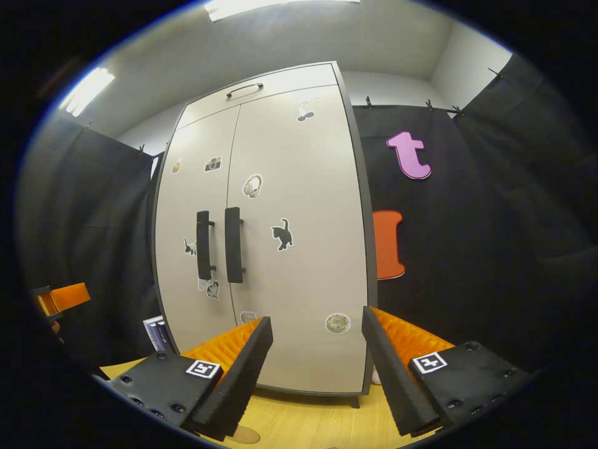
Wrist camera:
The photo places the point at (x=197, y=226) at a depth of 32 cm.
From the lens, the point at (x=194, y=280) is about 35 cm away.
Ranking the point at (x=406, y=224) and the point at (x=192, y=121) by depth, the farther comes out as the point at (x=406, y=224).
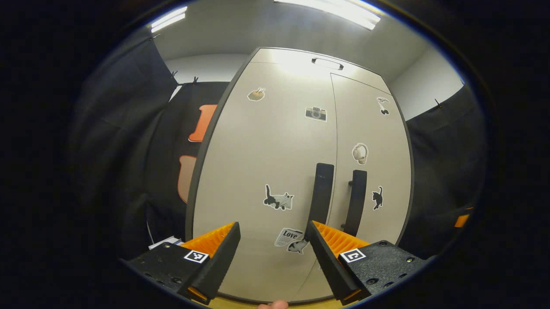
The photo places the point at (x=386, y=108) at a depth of 29 cm.
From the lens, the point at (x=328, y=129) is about 26 cm away.
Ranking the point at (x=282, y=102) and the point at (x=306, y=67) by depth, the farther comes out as the point at (x=306, y=67).
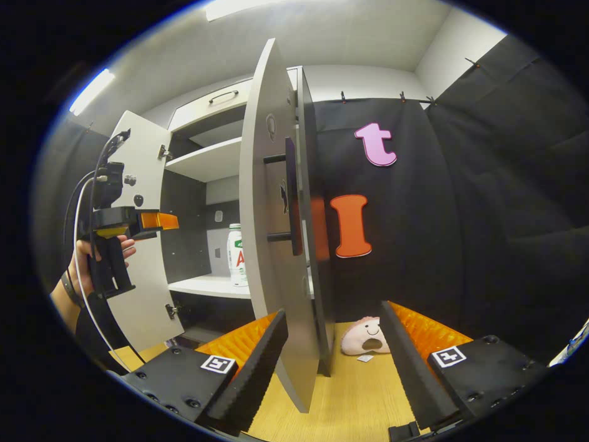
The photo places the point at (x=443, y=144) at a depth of 73 cm.
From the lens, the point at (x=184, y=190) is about 70 cm away.
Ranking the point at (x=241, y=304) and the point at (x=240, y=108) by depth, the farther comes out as the point at (x=241, y=304).
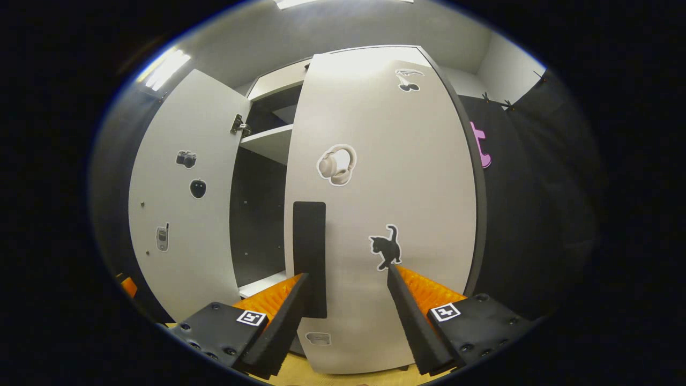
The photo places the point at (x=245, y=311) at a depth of 7 cm.
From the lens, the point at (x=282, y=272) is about 55 cm away.
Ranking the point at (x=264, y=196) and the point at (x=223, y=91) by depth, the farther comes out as the point at (x=264, y=196).
